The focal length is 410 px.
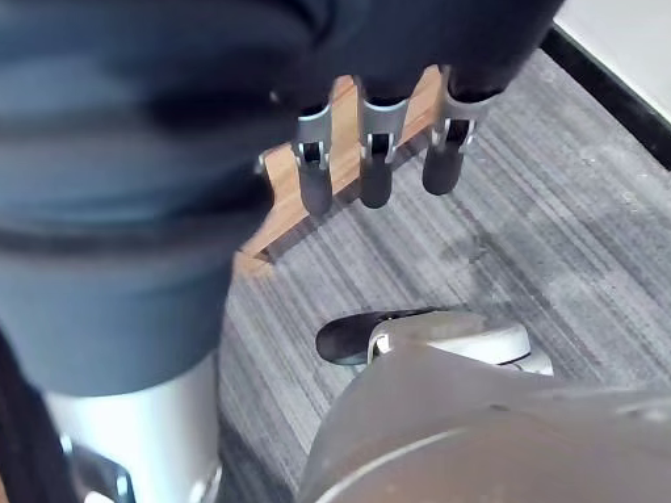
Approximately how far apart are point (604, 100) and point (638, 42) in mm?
83

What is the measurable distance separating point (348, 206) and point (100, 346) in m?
0.623

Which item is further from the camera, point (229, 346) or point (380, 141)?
point (229, 346)

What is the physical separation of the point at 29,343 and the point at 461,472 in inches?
4.24

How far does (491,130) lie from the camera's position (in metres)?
0.663

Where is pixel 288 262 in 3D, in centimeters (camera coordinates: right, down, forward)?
(-7.9, 1.8, 68.2)

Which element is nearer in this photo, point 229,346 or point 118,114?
point 118,114

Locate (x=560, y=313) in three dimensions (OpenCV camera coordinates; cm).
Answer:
(30.0, 8.4, 58.4)

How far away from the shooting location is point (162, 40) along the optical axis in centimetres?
4.8

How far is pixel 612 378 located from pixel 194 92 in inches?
25.31

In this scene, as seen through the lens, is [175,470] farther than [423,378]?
No

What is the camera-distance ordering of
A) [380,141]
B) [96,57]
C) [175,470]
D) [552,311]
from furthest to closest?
[552,311] → [380,141] → [175,470] → [96,57]

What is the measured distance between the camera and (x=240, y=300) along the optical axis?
0.683 meters

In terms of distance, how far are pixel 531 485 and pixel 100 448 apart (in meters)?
0.103

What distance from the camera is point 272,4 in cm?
5.4

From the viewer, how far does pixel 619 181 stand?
0.609 m

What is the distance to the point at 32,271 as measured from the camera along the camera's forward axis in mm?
59

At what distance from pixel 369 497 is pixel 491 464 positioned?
34 millimetres

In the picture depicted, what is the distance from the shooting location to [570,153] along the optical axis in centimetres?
63.2

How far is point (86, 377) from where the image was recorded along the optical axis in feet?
0.245

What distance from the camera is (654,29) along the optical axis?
548mm

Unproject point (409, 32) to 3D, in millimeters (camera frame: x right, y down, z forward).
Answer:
(13, -38, 75)

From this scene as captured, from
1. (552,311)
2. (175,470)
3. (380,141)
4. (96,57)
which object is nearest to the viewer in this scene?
(96,57)
